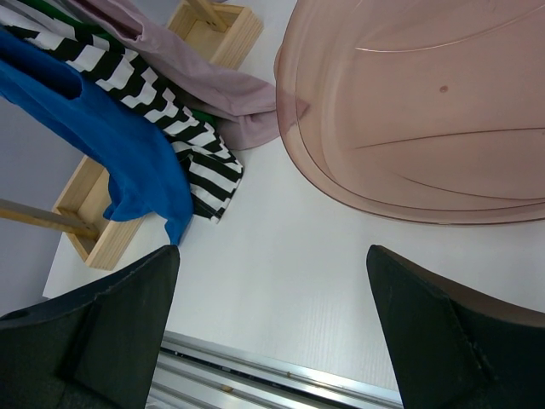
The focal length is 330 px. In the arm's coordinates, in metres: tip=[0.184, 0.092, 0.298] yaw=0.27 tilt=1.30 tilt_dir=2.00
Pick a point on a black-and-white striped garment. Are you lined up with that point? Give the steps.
Black-and-white striped garment: at (112, 66)
Where the gripper would land, going straight down: (402, 305)
Gap right in the image ≈ -0.255 m
Gap up in the image ≈ 0.280 m
Image right, in the arm's axes = (cos(yaw), sin(yaw)) = (cos(0.27), sin(0.27)) = (0.964, 0.267)
Image up, in the arm's axes = (-sin(yaw), cos(yaw)) = (-0.267, 0.964)
Move = gap right × image right + gap up × image up = -0.255 × (0.964, 0.267) + 0.280 × (-0.267, 0.964) = (-0.321, 0.202) m
New position = tip + move = (0.184, 0.092) + (-0.321, 0.202) = (-0.137, 0.294) m
Length of the move = √((-0.321)² + 0.202²) = 0.379 m
Lined up (within 0.02 m)? 0.379 ≥ 0.02, so no
